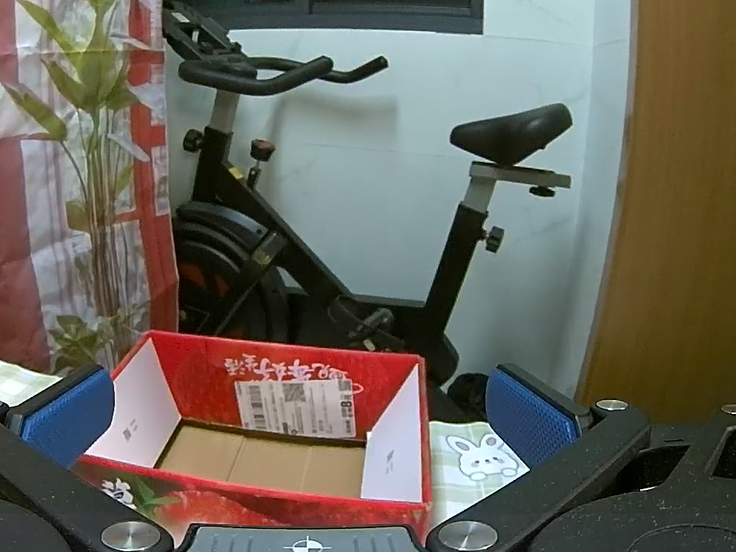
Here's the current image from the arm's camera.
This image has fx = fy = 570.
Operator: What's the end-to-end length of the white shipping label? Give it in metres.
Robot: 0.132 meters
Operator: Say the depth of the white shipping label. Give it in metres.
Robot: 0.622 meters
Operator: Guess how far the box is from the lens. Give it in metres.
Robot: 0.646 meters
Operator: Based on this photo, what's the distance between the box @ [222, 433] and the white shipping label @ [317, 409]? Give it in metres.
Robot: 0.120 meters
